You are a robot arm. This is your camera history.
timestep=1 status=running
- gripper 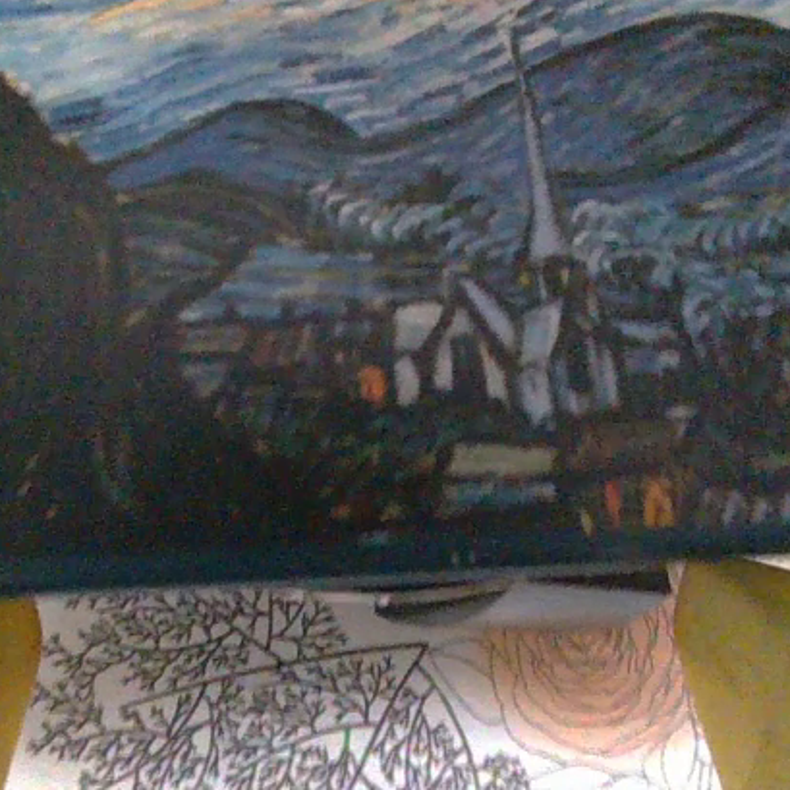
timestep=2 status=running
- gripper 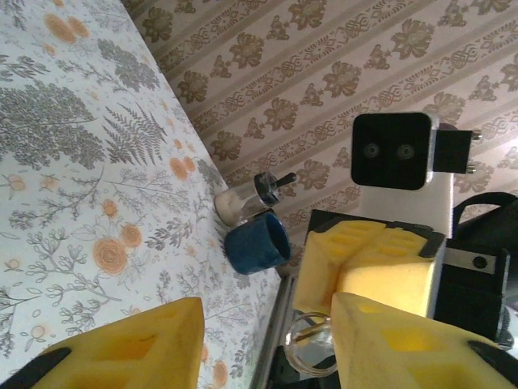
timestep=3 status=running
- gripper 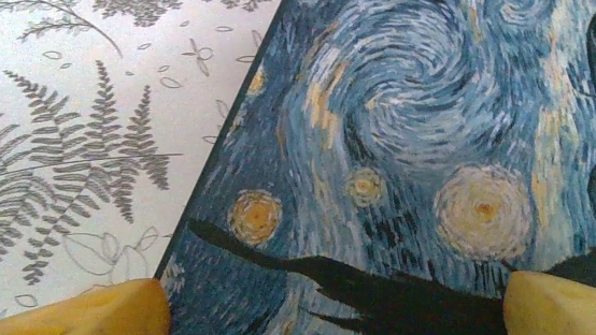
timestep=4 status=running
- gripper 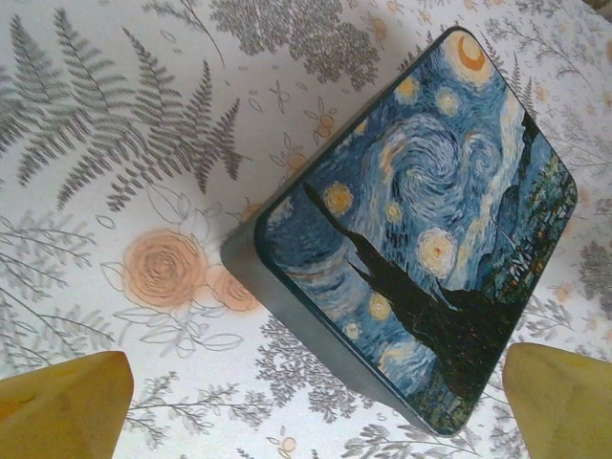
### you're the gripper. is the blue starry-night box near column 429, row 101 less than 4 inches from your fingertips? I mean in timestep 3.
Yes.

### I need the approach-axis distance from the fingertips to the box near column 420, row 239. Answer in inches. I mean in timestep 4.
Roughly 3.1 inches ahead of the tips.

